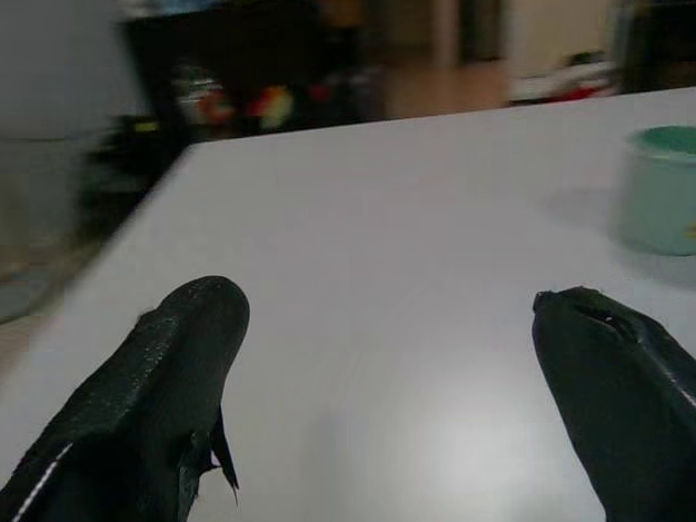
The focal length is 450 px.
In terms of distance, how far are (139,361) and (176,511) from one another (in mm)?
24

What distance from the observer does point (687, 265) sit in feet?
1.102

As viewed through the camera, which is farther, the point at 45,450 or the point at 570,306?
the point at 570,306

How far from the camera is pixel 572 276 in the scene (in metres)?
0.346

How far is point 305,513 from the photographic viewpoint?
21.5 centimetres

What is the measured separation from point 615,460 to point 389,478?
0.175 meters

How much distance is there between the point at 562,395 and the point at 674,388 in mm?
29

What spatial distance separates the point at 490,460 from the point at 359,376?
3.64 inches

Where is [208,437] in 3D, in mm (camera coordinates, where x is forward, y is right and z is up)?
(80, -25, -31)

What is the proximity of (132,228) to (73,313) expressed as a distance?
0.154m

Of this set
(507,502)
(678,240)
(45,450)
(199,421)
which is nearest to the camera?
(45,450)

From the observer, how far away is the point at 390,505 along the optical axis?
0.706 ft

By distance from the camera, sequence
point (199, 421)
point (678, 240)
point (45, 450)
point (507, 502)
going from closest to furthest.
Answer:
point (45, 450)
point (199, 421)
point (507, 502)
point (678, 240)

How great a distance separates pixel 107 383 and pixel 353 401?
0.728ft

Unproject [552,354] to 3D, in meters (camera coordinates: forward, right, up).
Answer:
(0.094, 0.043, -0.020)

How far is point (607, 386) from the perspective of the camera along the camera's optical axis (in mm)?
75

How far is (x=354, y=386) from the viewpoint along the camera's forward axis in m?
0.281

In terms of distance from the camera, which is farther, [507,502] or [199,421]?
[507,502]

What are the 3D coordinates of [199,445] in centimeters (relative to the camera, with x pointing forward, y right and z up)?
(7.6, -2.5, -3.1)

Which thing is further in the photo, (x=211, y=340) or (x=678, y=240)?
(x=678, y=240)

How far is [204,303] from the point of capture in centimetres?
8.4

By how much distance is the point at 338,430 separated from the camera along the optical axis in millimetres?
255

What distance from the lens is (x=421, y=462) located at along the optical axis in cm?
23.3
